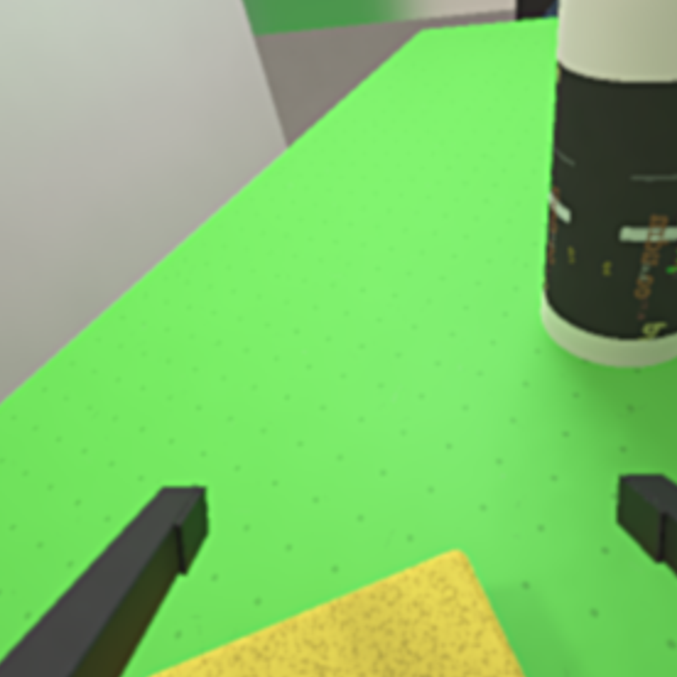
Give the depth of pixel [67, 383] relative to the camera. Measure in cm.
around 27.4 cm

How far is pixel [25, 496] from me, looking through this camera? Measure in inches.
around 8.8 in

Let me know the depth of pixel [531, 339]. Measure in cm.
around 22.0 cm

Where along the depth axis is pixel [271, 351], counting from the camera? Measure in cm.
around 25.4 cm

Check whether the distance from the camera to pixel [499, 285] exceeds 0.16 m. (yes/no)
yes

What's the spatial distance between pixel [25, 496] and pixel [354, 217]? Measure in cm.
around 23.2 cm

